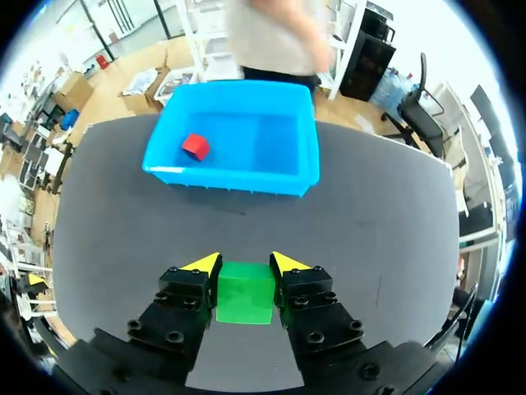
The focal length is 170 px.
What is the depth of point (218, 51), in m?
1.000
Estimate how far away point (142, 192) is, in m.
0.262
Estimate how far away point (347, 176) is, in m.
0.255
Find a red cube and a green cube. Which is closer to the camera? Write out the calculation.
Red cube: at (196, 146), depth ≈ 24.5 cm
Green cube: at (247, 284), depth ≈ 8.5 cm
Compare the depths: 8.5 < 24.5
Closer: green cube
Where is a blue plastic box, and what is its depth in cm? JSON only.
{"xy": [256, 125], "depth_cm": 28.6}
